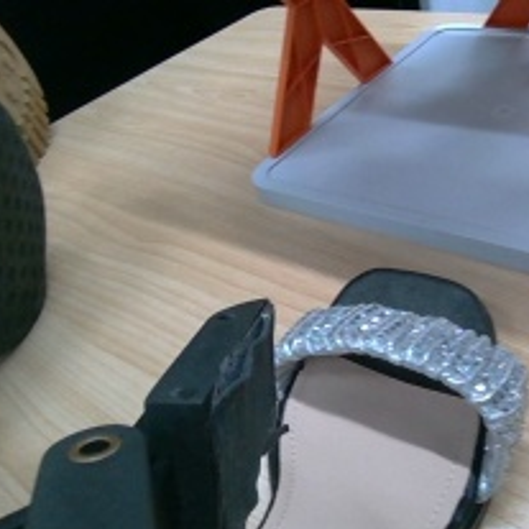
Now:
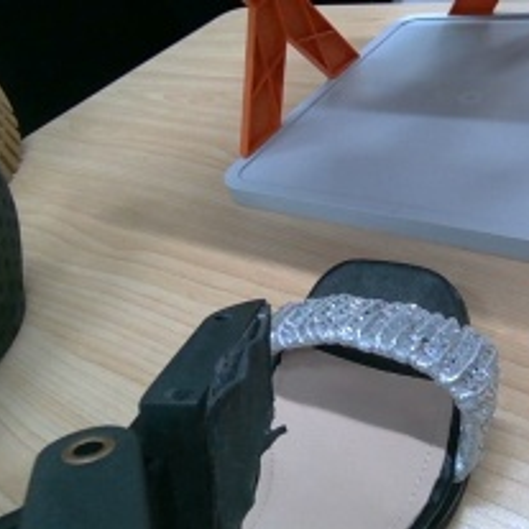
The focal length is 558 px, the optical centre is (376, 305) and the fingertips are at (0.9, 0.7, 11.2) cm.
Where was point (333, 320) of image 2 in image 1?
[363, 330]
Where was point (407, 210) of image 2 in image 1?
[437, 221]
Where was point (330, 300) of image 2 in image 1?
[360, 309]
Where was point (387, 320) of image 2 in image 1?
[418, 334]
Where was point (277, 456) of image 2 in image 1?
[297, 463]
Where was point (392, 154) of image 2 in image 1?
[422, 163]
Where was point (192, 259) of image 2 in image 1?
[217, 256]
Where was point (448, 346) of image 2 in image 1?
[480, 364]
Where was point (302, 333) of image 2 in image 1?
[331, 341]
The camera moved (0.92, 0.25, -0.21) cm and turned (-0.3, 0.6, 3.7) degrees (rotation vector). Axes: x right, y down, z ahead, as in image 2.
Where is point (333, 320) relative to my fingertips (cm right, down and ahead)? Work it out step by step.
In image 1: (363, 330)
Lens distortion: small
Without the rotation = (363, 330) rotated by (0.3, -0.6, -3.7) degrees = (359, 328)
Disparity in x = 359 - 333 = 26 px
Pixels from centre = 359 - 376 = -17 px
Depth = (focal length * move right - pixels from centre * move ahead) / disparity = (558 * 0.92 - (-17) * (-0.21)) / 26 = (513.36 - 3.57) / 26 = 509.79 / 26 = 19.6 cm
Right of the camera = (x - centre x) * depth / focal length = (333 - 376) * 19.6 / 558 = -1.5 cm
Down from the camera = (y - centre y) * depth / focal length = (320 - 305) * 19.6 / 558 = 0.5 cm
Offset = (right, down, depth) - fingertips = (-1.5, 0.5, 19.6) - (0.9, 0.7, 11.2) = (-2.4, -0.2, 8.4) cm
Between the fingers? no
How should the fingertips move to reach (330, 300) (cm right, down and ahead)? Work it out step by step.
In image 1: (360, 309)
Lens distortion: small
Without the rotation = (360, 309) rotated by (0.3, -0.6, -3.7) degrees = (354, 307)
Disparity in x = 354 - 330 = 24 px
Pixels from centre = 354 - 376 = -22 px
Depth = (focal length * move right - pixels from centre * move ahead) / disparity = (558 * 0.92 - (-22) * (-0.21)) / 24 = (513.36 - 4.62) / 24 = 508.74 / 24 = 21.2 cm
Right of the camera = (x - centre x) * depth / focal length = (330 - 376) * 21.2 / 558 = -1.7 cm
Down from the camera = (y - centre y) * depth / focal length = (300 - 305) * 21.2 / 558 = -0.2 cm
Offset = (right, down, depth) - fingertips = (-1.7, -0.2, 21.2) - (0.9, 0.7, 11.2) = (-2.6, -0.9, 10.0) cm
Between the fingers? no
